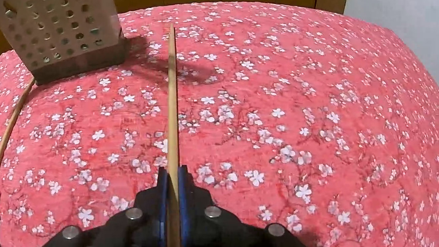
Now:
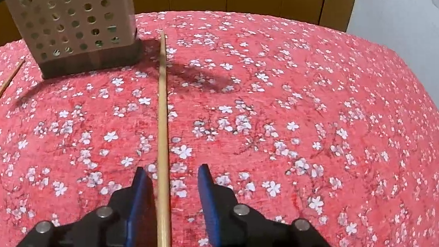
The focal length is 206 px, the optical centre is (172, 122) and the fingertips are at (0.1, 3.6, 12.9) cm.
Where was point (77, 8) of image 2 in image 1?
[59, 15]
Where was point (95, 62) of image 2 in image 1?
[82, 65]
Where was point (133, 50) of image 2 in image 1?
[118, 50]
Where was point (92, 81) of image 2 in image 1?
[81, 84]
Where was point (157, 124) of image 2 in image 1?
[141, 120]
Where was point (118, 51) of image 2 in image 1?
[103, 52]
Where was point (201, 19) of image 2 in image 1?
[187, 11]
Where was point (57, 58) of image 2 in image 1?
[47, 64]
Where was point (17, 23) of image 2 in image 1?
[7, 36]
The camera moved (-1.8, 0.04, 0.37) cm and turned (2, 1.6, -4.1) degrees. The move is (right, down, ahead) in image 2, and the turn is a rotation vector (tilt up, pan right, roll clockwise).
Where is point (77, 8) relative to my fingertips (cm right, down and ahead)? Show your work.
In image 1: (59, 15)
Lens distortion: too large to triangulate
Estimated depth ≈ 15.7 cm
Right of the camera ≈ -9.0 cm
Down from the camera ≈ -10.8 cm
From the fingertips = (right, down, depth) − fingertips = (-9.0, -10.8, 15.7) − (0.1, 3.6, 12.9) = (-9.1, -14.4, 2.8) cm
Between the fingers? no
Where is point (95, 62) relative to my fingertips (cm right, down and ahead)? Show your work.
In image 1: (82, 65)
Lens distortion: too large to triangulate
Estimated depth ≈ 20.9 cm
Right of the camera ≈ -8.5 cm
Down from the camera ≈ -6.6 cm
From the fingertips = (right, down, depth) − fingertips = (-8.5, -6.6, 20.9) − (0.1, 3.6, 12.9) = (-8.6, -10.2, 8.0) cm
Between the fingers? no
